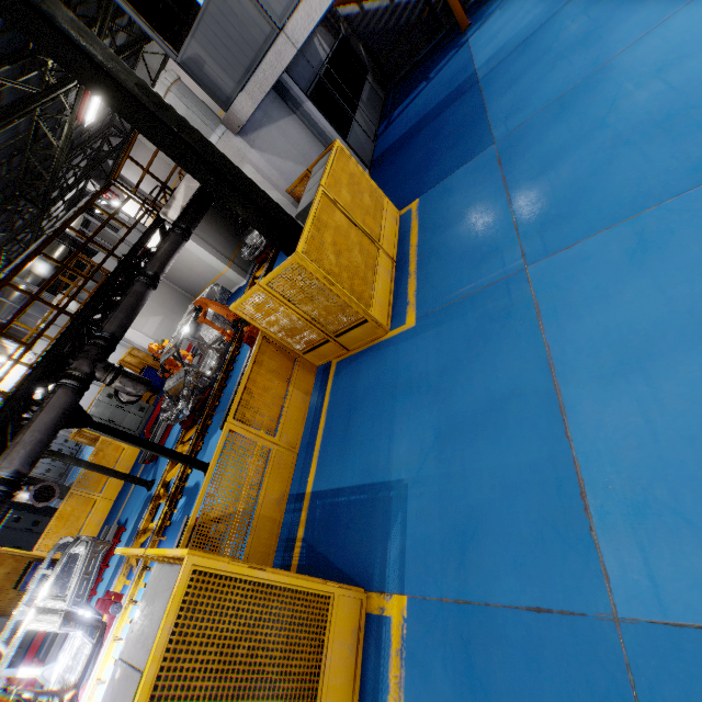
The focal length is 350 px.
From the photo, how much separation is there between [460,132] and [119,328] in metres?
9.41

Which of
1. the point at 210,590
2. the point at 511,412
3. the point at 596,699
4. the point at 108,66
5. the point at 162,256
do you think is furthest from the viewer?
the point at 162,256

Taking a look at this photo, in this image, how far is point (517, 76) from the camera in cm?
823

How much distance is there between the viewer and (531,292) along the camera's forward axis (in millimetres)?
4699

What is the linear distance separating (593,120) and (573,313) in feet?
12.4

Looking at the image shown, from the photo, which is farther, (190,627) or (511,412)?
(511,412)

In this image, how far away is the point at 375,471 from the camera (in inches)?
196

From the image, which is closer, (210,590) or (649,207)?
(210,590)

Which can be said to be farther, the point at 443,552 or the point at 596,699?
the point at 443,552

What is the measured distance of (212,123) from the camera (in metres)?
7.74

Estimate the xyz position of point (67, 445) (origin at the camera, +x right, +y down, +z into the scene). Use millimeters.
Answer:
(-20221, 6766, 25031)

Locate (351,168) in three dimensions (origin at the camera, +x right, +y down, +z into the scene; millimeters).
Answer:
(12, -4036, 7758)

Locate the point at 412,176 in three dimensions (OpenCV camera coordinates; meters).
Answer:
(1.67, -4.71, 9.45)

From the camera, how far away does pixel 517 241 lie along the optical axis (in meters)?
5.38

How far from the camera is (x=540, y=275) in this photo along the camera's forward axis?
15.5ft

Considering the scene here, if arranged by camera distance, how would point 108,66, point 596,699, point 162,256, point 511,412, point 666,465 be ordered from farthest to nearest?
point 162,256
point 108,66
point 511,412
point 666,465
point 596,699

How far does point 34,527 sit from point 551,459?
2122 cm

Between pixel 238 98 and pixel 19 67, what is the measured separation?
27.5ft

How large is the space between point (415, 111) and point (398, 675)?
14598 millimetres

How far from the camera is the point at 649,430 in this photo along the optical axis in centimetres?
304

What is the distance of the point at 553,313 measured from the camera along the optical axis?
430 centimetres

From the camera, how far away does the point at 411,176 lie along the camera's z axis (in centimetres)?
951

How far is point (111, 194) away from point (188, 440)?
21.4 m
